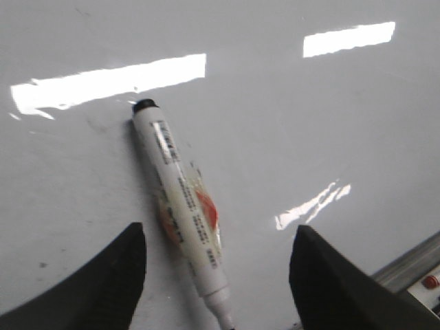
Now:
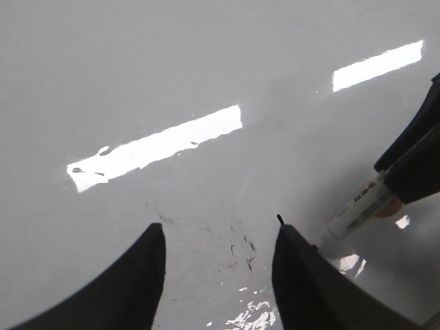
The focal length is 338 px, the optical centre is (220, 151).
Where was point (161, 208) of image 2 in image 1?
[91, 111]
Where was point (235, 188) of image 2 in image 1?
[189, 104]
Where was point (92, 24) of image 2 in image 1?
out of view
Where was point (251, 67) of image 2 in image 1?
out of view
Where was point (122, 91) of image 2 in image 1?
out of view
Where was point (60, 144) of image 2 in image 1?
out of view
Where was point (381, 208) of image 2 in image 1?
moved
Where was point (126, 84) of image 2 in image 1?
out of view
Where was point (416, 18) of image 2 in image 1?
out of view
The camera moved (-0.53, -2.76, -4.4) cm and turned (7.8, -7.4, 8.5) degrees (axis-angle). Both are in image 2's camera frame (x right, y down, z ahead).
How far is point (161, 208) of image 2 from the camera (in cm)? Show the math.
Match in image 1: (91, 111)
Lens distortion: small
Corrected for the turn = (91, 111) rotated by (-7.8, 7.4, -8.5) degrees = (138, 173)
Disparity in y = 173 - 208 = -35 px
Pixels from centre = 173 - 151 = 22 px
Depth = (focal length * move down - pixels from centre * move ahead) / disparity = (338 * (-2.76) - 22 * (-4.4)) / (-35) = (-932.88 - (-96.8)) / (-35) = -836.08 / (-35) = 23.9 cm
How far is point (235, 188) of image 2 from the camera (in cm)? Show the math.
Match in image 1: (189, 104)
Lens distortion: small
Corrected for the turn = (189, 104) rotated by (-7.8, 7.4, -8.5) degrees = (230, 152)
Disparity in y = 152 - 188 = -36 px
Pixels from centre = 152 - 151 = 1 px
Depth = (focal length * move down - pixels from centre * move ahead) / disparity = (338 * (-2.76) - 1 * (-4.4)) / (-36) = (-932.88 - (-4.4)) / (-36) = -928.48 / (-36) = 25.8 cm
